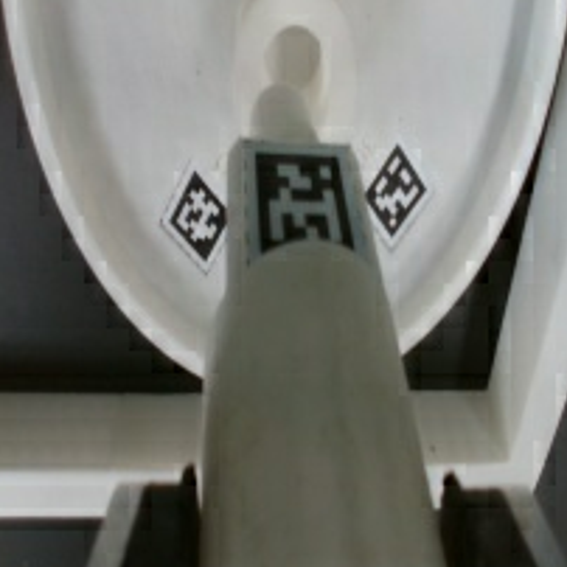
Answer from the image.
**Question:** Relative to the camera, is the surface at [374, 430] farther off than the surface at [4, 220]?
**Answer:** no

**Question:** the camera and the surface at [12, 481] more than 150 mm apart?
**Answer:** yes

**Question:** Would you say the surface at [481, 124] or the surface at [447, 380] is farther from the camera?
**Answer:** surface at [447, 380]

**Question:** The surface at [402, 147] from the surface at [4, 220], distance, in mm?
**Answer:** 177

